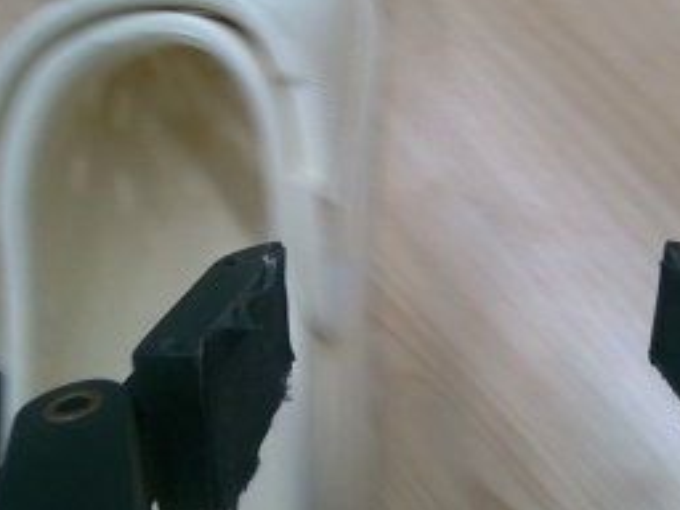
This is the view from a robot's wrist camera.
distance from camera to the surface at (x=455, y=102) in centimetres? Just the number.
22.5
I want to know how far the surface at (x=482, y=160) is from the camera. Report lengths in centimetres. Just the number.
21.3
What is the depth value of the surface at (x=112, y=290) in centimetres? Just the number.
21.5
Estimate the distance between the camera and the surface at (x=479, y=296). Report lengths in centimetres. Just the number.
19.5
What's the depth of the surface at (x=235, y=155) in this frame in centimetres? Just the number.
22.6
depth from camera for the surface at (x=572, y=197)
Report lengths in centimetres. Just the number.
19.9
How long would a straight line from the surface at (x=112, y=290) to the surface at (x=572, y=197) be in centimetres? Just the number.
16.6
